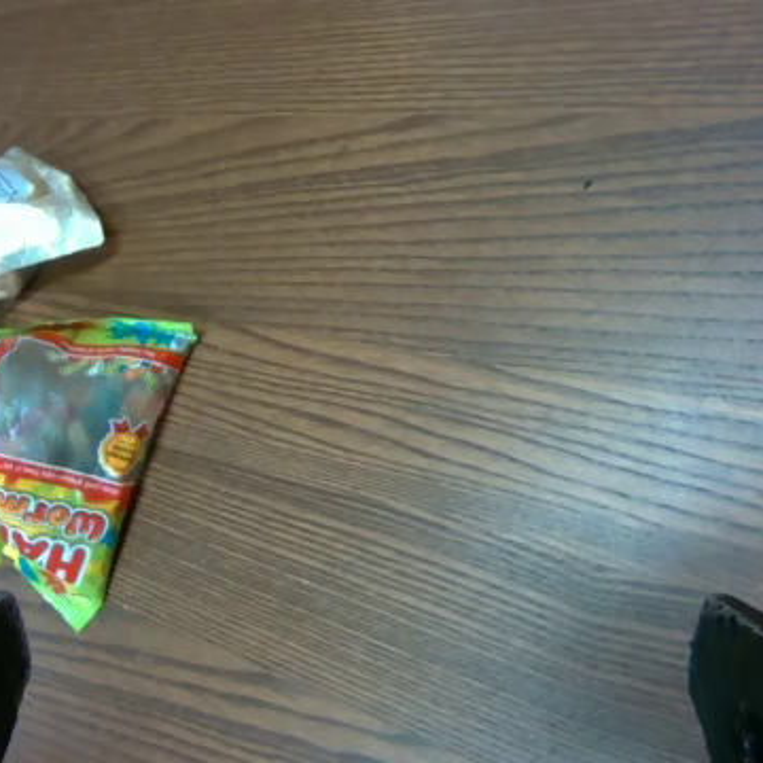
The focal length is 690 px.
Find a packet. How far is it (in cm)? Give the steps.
Pixel: (71, 382)
Opposite edges: (67, 322), (96, 611)
Size in the image = √((96 − 67)² + (611 − 322)²) = 290 px
Real size ≈ 15.7 cm
Depth = focal length × real size ÷ size in the image = 690 × 15.7 ÷ 290 = 37.4 cm
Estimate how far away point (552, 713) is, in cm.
26.9
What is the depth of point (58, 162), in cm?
45.9
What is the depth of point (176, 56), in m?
0.429
